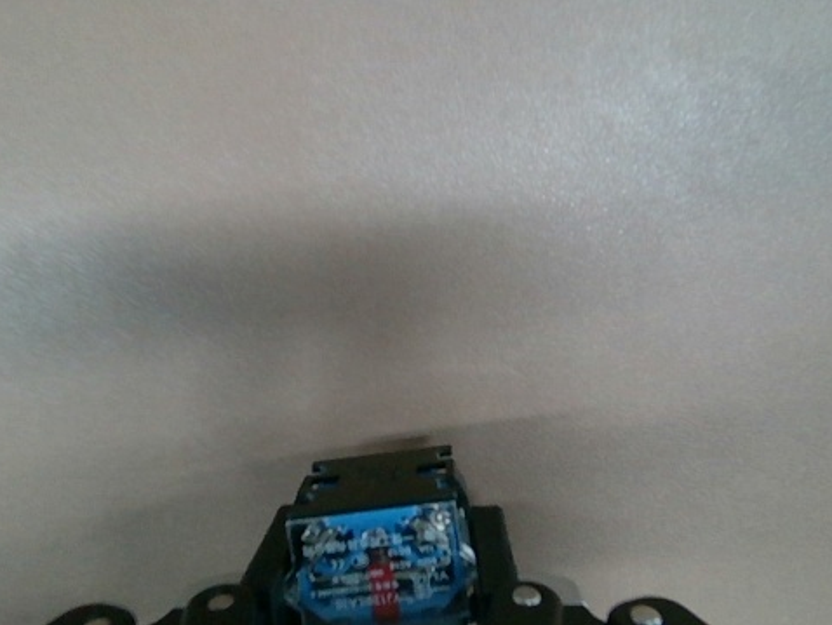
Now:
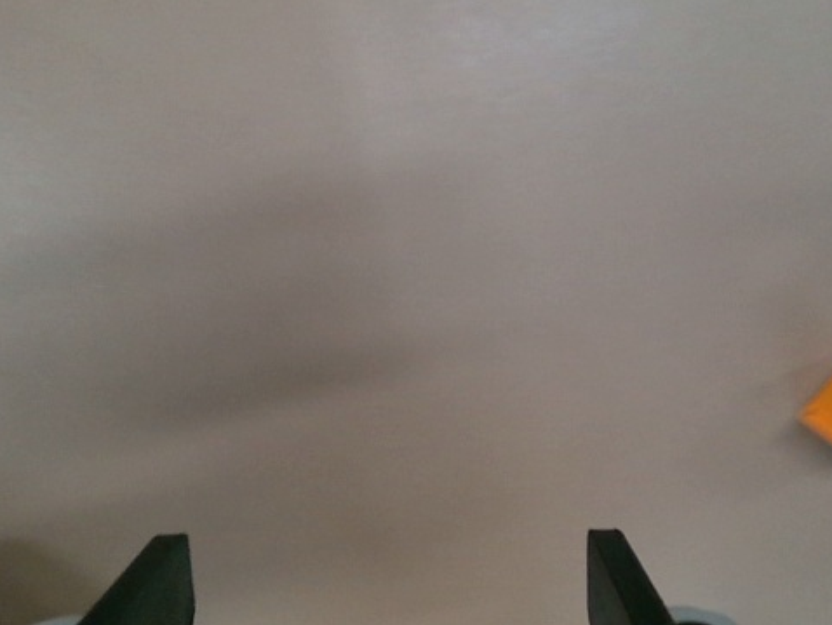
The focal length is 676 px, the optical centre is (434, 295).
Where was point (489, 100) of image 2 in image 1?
[705, 297]
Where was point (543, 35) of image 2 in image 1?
out of view
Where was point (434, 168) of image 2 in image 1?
[541, 468]
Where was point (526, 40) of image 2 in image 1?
[818, 142]
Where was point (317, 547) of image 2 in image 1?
out of view
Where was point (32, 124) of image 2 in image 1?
out of view
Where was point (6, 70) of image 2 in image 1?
out of view
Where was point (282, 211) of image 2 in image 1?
[133, 557]
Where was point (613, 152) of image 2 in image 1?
out of view
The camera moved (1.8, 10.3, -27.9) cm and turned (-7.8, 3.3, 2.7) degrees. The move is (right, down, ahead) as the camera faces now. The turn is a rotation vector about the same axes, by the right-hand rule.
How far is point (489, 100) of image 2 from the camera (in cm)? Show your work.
In image 1: (705, 297)
Lens distortion: small
Without the rotation = (705, 297) rotated by (7.8, -3.3, -2.7) degrees = (661, 194)
Disparity in x = 661 - 489 = 172 px
Pixels from centre = 661 - 434 = 227 px
Depth = (focal length * move right - pixels from centre * move ahead) / disparity = (676 * 1.8 - 227 * (-27.9)) / 172 = (1216.8 - (-6333.3)) / 172 = 7550.1 / 172 = 43.9 cm
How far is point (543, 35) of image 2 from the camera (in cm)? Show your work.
In image 1: out of view, so can't triangulate
Depth by eye: about 43.0 cm
